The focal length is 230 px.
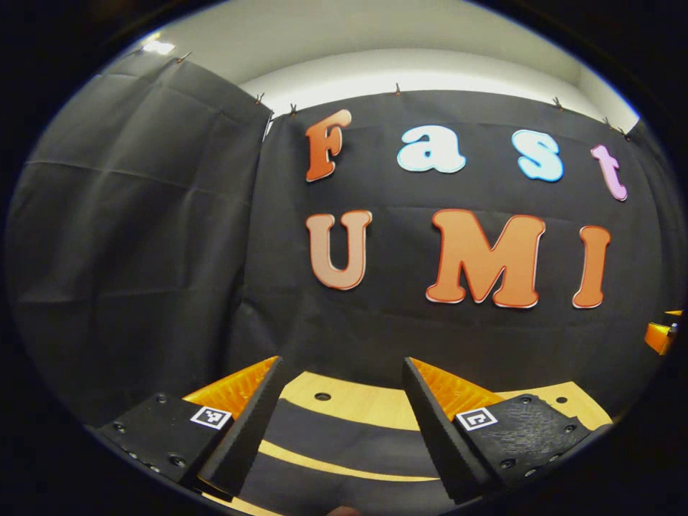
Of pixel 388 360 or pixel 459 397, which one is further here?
pixel 388 360

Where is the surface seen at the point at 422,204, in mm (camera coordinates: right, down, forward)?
(245, -191, 670)

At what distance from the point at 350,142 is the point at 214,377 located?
1.23m

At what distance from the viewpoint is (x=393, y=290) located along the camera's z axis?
0.70 metres

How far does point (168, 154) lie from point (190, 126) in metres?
0.20

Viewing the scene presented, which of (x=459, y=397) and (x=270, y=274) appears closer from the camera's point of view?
(x=459, y=397)

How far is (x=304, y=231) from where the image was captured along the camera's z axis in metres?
0.86

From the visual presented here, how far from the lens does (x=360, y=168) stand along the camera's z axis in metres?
0.77

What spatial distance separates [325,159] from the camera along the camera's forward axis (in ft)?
2.76

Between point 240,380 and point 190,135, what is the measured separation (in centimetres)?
104.1

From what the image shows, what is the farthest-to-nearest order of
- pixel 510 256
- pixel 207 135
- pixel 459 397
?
pixel 207 135 > pixel 510 256 > pixel 459 397

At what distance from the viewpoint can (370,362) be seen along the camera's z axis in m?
0.72

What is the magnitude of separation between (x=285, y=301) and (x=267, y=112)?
3.940 feet

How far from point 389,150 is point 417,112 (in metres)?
0.24

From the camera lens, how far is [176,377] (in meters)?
0.58

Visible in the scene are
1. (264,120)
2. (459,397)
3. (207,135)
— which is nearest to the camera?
(459,397)

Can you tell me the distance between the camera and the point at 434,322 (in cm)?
64.0

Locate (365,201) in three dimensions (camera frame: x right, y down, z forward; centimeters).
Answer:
(7.2, -22.1, 75.8)

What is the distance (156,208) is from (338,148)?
735 millimetres

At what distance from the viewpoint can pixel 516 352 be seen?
48.0cm

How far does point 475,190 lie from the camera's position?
594 millimetres

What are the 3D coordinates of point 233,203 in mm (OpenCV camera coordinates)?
(-491, -275, 910)

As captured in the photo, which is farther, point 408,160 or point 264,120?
point 264,120
